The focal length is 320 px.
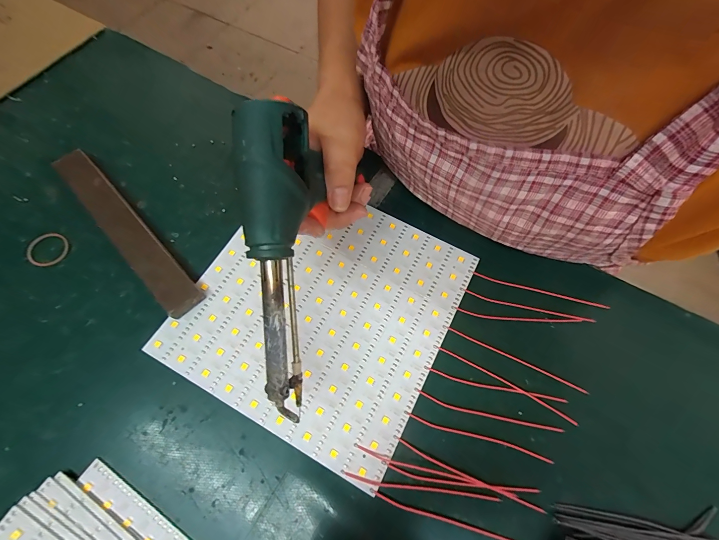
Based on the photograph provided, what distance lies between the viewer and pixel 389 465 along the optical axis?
24.0cm

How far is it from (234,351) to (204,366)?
2.5 centimetres

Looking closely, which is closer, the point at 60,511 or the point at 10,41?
the point at 60,511

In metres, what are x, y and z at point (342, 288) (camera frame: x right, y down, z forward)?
(-0.015, 0.016, 0.292)

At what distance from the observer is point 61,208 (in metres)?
0.31

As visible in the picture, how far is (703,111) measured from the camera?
0.15m

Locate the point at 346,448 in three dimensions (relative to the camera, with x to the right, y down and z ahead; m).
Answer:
(-0.010, 0.134, 0.242)

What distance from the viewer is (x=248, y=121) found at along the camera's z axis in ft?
0.56

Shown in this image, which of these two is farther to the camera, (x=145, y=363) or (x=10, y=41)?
(x=10, y=41)

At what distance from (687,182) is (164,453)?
363mm

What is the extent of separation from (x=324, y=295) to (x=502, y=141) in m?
0.18

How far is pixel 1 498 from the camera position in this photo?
0.711ft

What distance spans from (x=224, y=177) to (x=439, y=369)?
0.28 metres

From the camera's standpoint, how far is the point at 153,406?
0.810 feet

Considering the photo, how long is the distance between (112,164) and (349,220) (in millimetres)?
265

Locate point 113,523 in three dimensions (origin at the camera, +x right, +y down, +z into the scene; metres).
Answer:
(-0.163, 0.168, 0.214)

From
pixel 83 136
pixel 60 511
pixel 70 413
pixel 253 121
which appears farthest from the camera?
pixel 83 136

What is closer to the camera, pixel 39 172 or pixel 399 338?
pixel 399 338

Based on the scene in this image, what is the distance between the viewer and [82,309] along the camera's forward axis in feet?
0.90

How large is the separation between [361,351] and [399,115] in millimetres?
184

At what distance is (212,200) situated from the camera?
325mm

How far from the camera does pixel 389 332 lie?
279 mm

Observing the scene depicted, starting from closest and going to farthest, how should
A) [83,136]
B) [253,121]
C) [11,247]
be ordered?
[253,121] < [11,247] < [83,136]
